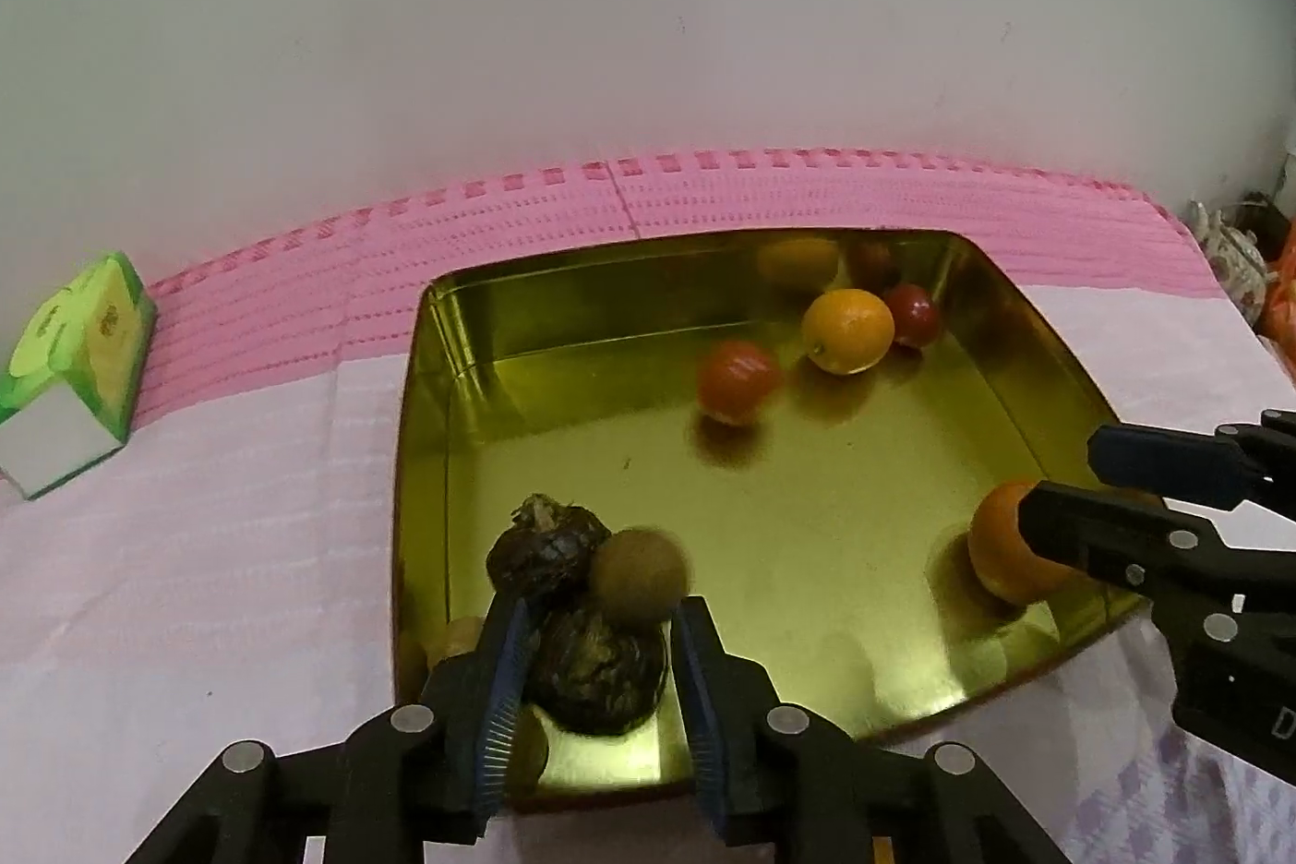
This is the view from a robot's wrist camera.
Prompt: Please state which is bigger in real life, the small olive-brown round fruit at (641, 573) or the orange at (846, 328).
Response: The orange

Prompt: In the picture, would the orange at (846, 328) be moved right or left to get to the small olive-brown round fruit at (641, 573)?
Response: Left

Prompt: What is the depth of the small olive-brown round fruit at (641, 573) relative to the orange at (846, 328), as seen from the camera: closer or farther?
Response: Closer

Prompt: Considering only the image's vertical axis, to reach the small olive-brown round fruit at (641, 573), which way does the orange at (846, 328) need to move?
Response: Down

